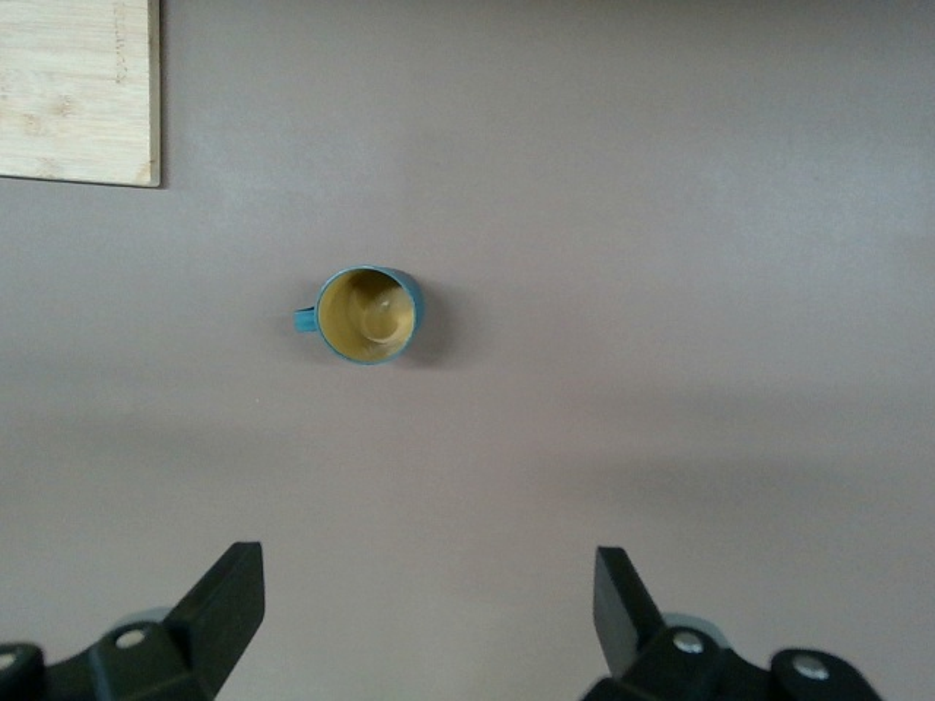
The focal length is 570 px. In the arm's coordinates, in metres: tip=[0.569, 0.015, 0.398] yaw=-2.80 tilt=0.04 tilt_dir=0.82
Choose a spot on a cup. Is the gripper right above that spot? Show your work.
Cup: pixel (365, 316)
Going straight down, the gripper lands at: (471, 358)
Gap right in the image ≈ -0.103 m
Gap up in the image ≈ 0.043 m
Image right, in the arm's axes = (cos(yaw), sin(yaw)) = (cos(-2.80), sin(-2.80)) = (-0.942, -0.335)
Image up, in the arm's axes = (-sin(yaw), cos(yaw)) = (0.335, -0.942)
Move = gap right * image right + gap up * image up = -0.103 * (-0.942, -0.335) + 0.043 * (0.335, -0.942) = (0.111, -0.006) m
Goal = tip + move = (0.569, 0.015) + (0.111, -0.006) = (0.680, 0.009) m
Distance to move = sqrt(0.111^2 + (-0.006)^2) = 0.111 m
Lined up (within 0.02 m)? 0.111 >= 0.02, so no
